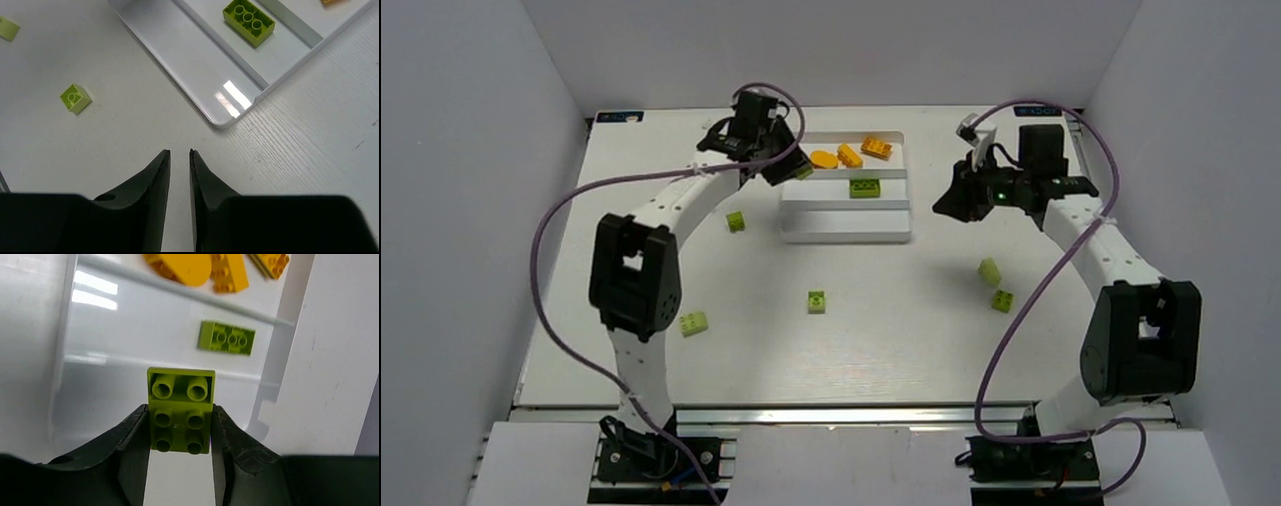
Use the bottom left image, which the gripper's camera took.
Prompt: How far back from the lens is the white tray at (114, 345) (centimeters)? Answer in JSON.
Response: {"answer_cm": 25.1}

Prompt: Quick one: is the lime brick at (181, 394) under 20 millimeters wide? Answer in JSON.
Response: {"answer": false}

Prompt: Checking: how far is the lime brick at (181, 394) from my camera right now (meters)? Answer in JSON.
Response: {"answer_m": 0.135}

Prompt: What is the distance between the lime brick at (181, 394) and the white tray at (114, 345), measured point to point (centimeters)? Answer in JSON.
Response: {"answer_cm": 14.0}

